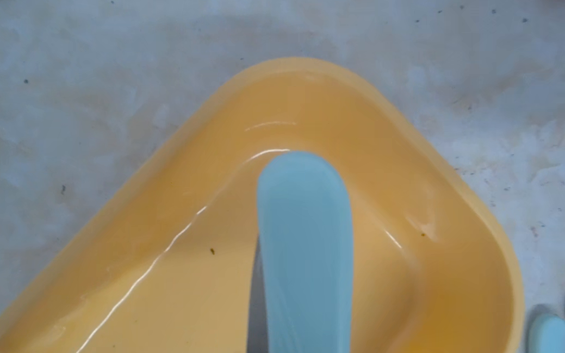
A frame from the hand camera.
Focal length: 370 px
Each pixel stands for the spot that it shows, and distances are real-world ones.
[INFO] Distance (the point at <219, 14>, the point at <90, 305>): 164 mm
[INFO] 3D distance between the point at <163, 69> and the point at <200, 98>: 24 mm
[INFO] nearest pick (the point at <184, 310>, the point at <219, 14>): the point at <184, 310>
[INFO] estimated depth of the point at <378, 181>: 192 mm
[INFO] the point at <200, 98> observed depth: 211 mm
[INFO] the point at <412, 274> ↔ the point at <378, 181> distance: 62 mm
